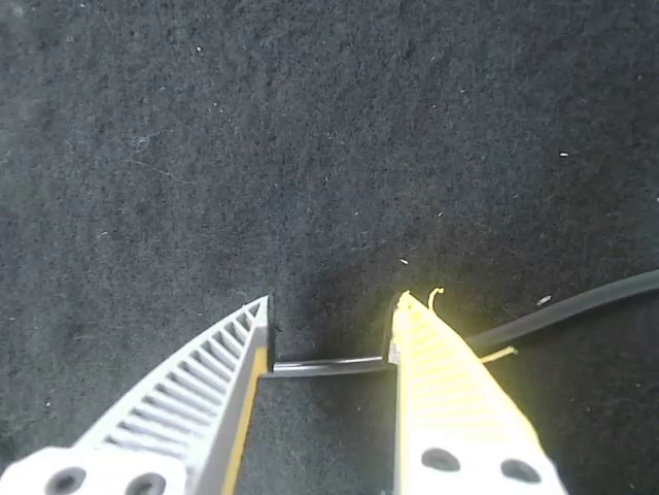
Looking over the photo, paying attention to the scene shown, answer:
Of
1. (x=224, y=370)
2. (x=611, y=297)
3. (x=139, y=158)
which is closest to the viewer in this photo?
(x=224, y=370)

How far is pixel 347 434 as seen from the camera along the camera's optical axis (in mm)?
133

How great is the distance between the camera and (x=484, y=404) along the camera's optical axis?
0.286 feet

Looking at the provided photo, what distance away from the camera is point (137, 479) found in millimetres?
68

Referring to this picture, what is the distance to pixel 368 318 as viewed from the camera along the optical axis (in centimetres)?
13.5

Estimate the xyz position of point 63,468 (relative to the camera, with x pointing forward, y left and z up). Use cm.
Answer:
(6.9, 3.7, -3.3)

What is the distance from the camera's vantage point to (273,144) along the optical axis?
0.146 metres

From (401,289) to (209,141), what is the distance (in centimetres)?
7.6

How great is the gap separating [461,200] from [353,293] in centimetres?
4.1

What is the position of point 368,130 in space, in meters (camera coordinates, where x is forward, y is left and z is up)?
(0.142, -0.015, 0.033)

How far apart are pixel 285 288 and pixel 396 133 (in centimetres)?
5.7

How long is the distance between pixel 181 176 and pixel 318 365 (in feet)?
0.239

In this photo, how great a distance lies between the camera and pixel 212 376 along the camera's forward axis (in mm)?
95

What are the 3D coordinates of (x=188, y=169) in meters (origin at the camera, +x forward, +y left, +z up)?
(0.150, 0.041, 0.022)

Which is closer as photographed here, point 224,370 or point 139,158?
point 224,370

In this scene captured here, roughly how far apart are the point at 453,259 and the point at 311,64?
0.244 feet

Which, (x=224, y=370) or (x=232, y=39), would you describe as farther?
(x=232, y=39)

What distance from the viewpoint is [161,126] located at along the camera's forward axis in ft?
0.504

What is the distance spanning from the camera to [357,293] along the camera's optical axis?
13.7cm

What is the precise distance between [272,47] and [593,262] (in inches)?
4.49

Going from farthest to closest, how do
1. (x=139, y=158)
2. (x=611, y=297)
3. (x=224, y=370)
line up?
(x=139, y=158)
(x=611, y=297)
(x=224, y=370)

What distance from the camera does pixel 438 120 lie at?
139 millimetres

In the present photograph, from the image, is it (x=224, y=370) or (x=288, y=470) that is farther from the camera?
(x=288, y=470)
